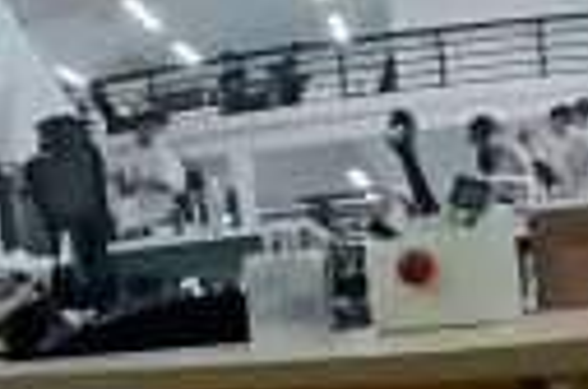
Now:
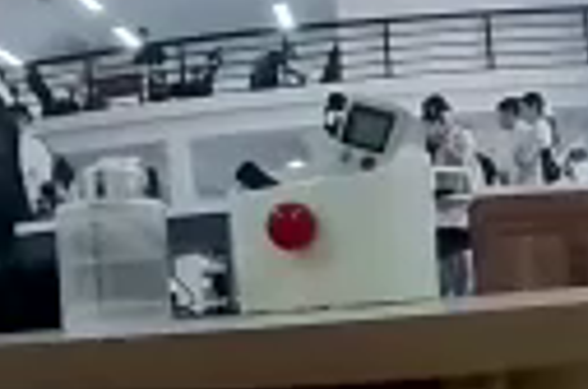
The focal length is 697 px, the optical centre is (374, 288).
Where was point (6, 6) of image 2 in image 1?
[69, 27]
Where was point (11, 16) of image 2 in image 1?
[74, 36]
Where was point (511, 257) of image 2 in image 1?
[570, 267]
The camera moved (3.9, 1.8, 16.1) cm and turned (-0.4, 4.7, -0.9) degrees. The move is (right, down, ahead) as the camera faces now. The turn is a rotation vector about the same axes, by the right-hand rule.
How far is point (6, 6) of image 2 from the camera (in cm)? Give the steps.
In image 1: (69, 27)
Lens distortion: too large to triangulate
Estimated depth ≈ 676.0 cm
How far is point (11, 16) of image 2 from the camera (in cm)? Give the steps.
In image 1: (74, 36)
Lens distortion: too large to triangulate
Estimated depth ≈ 677.1 cm
